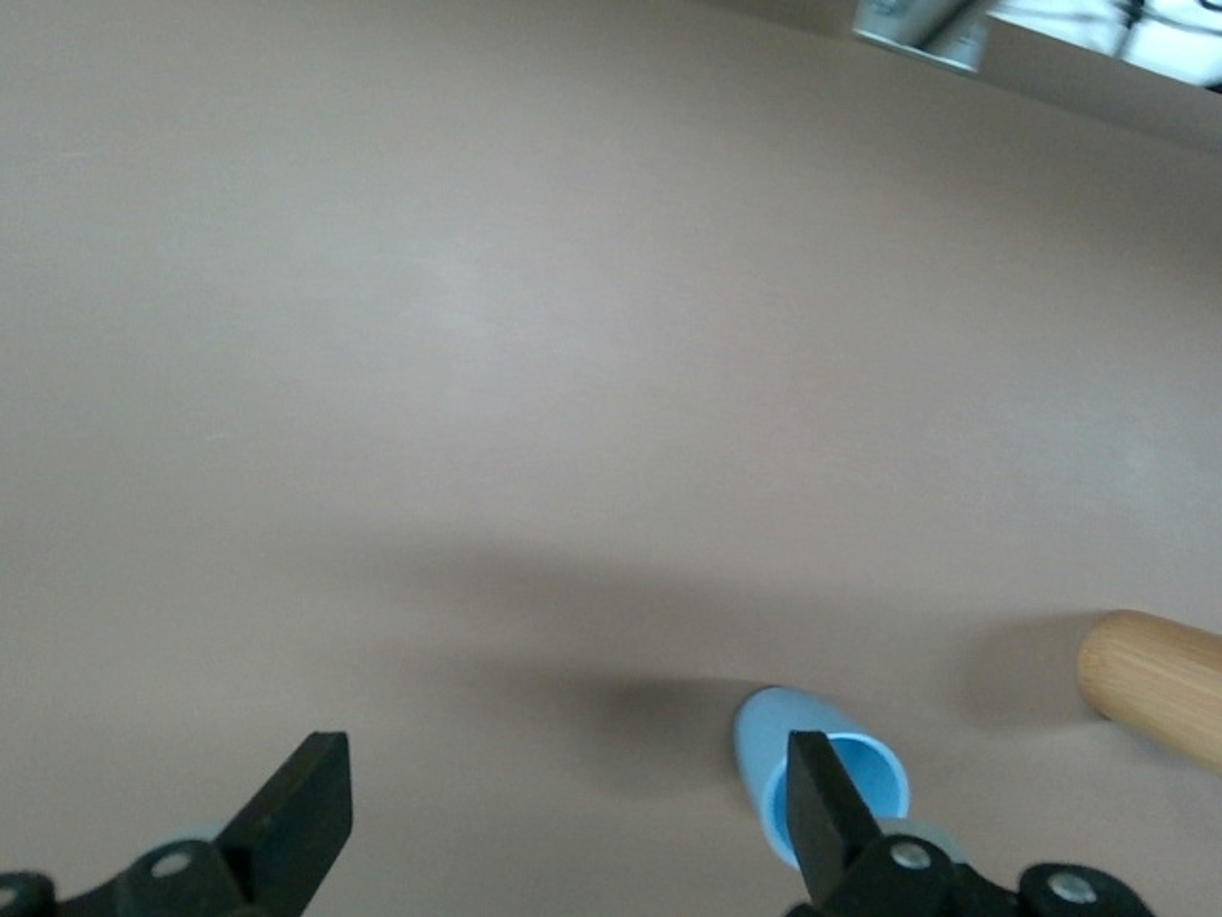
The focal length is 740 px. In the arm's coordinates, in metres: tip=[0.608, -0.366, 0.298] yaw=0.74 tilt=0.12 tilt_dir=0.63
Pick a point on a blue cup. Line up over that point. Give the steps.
Blue cup: at (778, 711)
Going straight down, the gripper lands at: (545, 516)
Offset right in the image: about 0.140 m
Offset up in the image: about -0.122 m
Image right, in the arm's axes = (cos(yaw), sin(yaw)) = (cos(0.74), sin(0.74)) = (0.738, 0.674)
Image up, in the arm's axes = (-sin(yaw), cos(yaw)) = (-0.674, 0.738)
Move = offset right * image right + offset up * image up = 0.140 * (0.738, 0.674) + (-0.122) * (-0.674, 0.738) = (0.186, 0.004) m
Goal = tip + move = (0.608, -0.366) + (0.186, 0.004) = (0.794, -0.362) m
Distance to move = sqrt(0.186^2 + 0.004^2) = 0.186 m
Lined up to begin with (within 0.02 m)? 0.186 >= 0.02, so no
